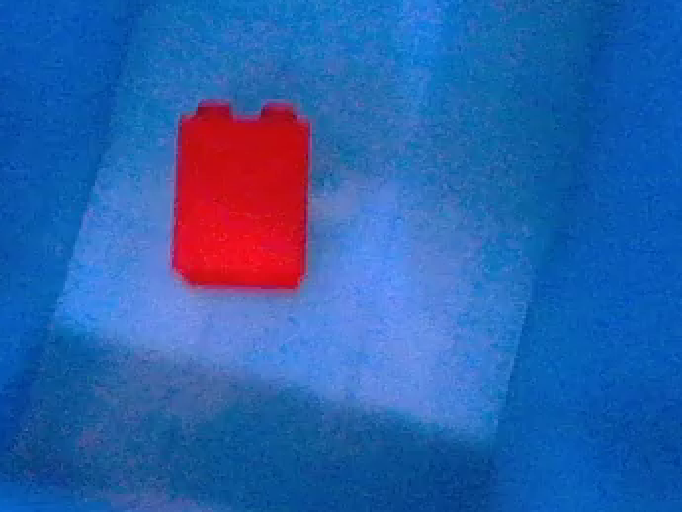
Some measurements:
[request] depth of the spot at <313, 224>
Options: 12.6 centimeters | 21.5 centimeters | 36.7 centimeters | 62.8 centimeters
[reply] 21.5 centimeters
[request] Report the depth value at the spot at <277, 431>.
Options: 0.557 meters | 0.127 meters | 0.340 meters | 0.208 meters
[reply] 0.208 meters
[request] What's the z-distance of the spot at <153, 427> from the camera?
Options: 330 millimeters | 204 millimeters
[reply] 204 millimeters
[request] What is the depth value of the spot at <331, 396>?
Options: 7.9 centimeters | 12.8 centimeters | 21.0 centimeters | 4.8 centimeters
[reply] 21.0 centimeters
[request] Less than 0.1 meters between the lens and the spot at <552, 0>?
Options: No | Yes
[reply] No
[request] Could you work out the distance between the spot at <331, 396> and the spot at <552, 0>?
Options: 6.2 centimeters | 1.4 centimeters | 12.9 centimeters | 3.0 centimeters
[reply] 12.9 centimeters
